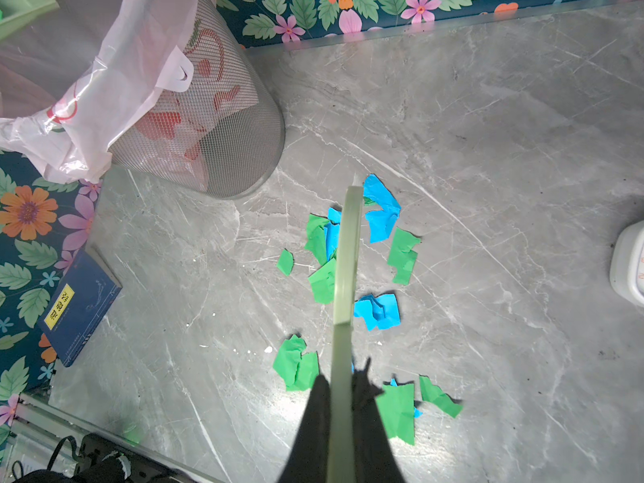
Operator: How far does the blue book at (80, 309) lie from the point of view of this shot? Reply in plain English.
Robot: Roughly 579 mm.
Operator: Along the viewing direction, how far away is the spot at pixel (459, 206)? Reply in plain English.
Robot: 374 mm from the camera.
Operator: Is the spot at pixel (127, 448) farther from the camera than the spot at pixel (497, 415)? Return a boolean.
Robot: True
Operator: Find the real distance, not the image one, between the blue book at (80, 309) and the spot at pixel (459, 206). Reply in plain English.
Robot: I'd say 736 mm.
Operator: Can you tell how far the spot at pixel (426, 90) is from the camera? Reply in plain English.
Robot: I'd estimate 416 mm.
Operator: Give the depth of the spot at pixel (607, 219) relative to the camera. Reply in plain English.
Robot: That's 314 mm.
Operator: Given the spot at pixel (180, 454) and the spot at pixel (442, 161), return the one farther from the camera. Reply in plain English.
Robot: My answer is the spot at pixel (180, 454).
